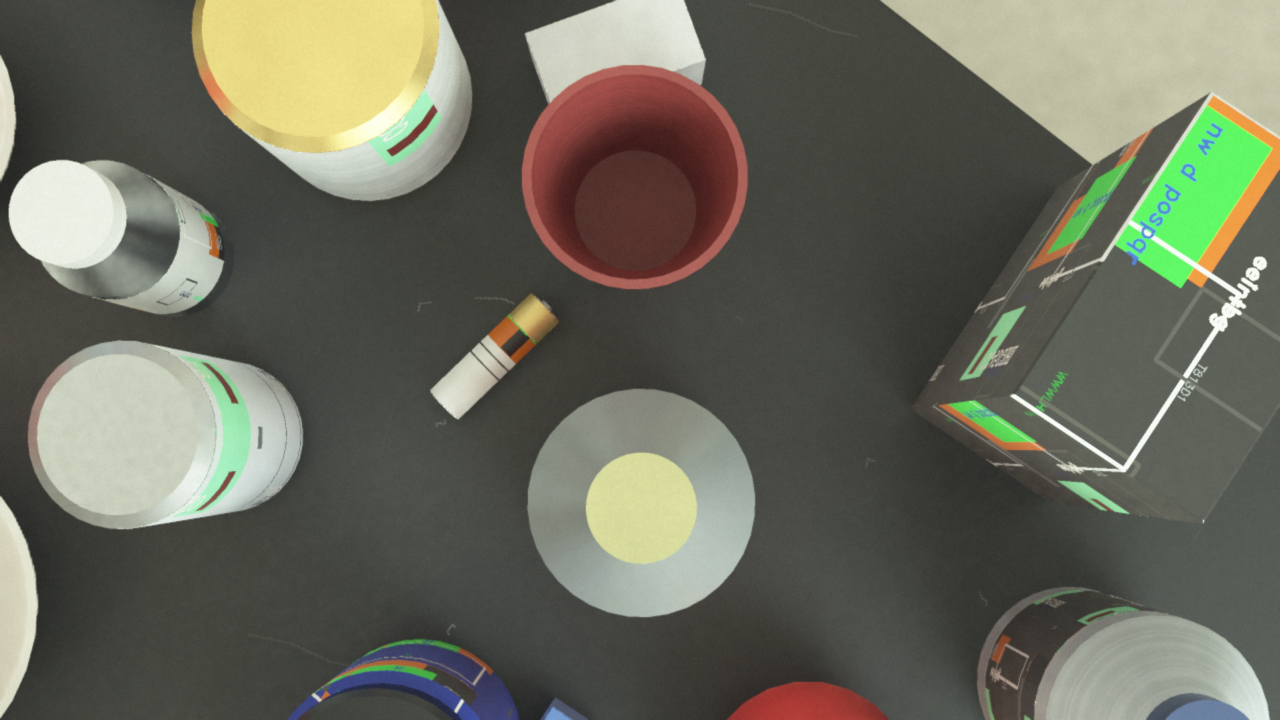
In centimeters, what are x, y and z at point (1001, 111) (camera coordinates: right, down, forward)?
(13.0, -9.0, 62.2)

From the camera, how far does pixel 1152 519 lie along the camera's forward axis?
615 millimetres

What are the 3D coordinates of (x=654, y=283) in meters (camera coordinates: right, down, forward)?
(0.004, -0.024, 0.536)

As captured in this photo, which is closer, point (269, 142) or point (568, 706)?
point (269, 142)

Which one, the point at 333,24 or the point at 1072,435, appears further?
the point at 333,24

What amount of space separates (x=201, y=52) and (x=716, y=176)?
16.9 cm

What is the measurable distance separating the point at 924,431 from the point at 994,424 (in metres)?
0.10

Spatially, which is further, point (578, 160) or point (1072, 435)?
point (578, 160)

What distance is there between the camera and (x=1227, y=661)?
0.50 m

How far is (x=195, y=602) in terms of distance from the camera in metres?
0.61

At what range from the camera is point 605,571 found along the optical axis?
494 mm

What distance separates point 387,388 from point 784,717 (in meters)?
0.18

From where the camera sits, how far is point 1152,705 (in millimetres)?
482

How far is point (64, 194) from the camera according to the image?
49.7cm

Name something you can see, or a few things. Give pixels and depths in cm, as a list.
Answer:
- battery (494, 356): 60.3 cm
- bottle (122, 236): 51.3 cm

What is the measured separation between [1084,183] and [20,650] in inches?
15.27

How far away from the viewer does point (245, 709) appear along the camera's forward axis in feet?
2.01

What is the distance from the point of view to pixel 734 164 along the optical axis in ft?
1.78
